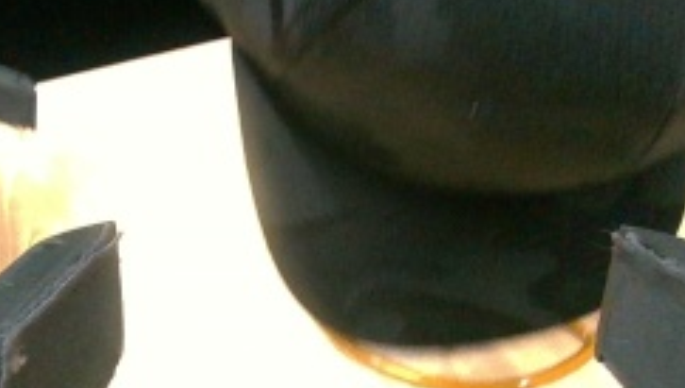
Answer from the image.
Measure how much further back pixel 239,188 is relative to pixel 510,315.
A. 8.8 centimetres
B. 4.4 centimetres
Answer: A
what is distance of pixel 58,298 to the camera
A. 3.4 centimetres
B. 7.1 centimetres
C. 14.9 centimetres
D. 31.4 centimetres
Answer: B
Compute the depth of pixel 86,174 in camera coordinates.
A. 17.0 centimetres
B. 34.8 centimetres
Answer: B
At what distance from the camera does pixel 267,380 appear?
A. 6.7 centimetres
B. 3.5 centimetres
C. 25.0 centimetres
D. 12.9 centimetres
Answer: C
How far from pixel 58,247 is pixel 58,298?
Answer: 1.4 centimetres
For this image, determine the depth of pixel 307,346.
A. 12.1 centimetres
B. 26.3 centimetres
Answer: B
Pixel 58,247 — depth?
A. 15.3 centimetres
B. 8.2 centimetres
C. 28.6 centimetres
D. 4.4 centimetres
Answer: B
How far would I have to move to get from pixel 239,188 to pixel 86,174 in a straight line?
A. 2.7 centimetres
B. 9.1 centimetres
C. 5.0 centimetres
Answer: B
